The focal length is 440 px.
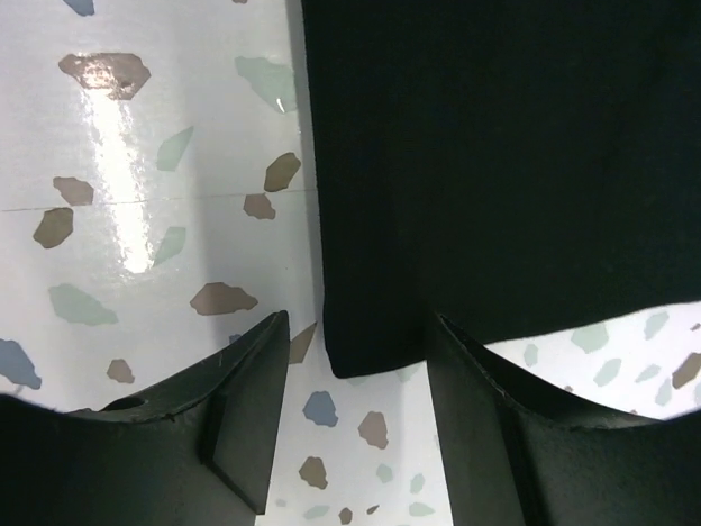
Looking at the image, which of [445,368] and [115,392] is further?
[115,392]

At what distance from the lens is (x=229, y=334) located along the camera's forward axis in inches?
5.95

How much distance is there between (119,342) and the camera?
14.3 centimetres

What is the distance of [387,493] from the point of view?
0.637 ft

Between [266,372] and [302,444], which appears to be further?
[302,444]

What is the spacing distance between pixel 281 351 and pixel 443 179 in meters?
0.075

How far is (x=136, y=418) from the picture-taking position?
62 mm

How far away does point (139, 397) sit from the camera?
79 millimetres

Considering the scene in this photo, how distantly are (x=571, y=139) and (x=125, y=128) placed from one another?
0.141m

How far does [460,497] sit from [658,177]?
0.463 feet

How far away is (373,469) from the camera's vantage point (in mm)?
187

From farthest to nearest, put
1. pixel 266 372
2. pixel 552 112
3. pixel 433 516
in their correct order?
pixel 433 516, pixel 552 112, pixel 266 372

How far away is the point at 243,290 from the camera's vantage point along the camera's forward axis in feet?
0.482

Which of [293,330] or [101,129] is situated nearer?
[101,129]

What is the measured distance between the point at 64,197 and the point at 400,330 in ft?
0.373

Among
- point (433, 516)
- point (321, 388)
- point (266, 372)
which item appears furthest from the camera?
point (433, 516)

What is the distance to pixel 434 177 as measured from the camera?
143 millimetres

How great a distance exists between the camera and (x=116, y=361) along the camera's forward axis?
0.477ft

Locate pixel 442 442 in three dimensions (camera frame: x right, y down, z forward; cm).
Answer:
(2.6, 5.1, 12.3)

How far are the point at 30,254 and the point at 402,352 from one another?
0.123 meters

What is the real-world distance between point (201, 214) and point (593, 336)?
16.9 cm

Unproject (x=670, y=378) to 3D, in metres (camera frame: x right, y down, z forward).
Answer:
(0.158, 0.057, 0.212)

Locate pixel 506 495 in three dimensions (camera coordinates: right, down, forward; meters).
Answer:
(0.025, 0.037, 0.069)
